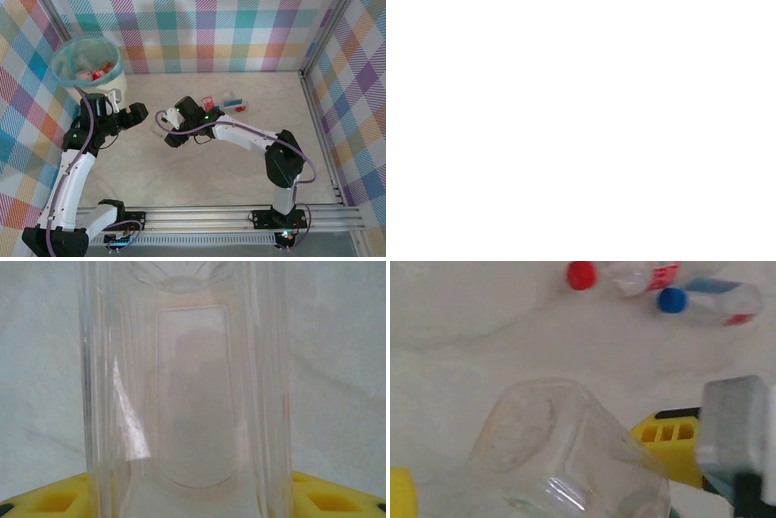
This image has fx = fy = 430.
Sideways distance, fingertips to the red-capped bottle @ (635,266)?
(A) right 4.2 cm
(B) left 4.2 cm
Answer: A
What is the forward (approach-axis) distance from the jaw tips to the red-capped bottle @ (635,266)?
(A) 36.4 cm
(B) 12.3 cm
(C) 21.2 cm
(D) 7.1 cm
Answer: A
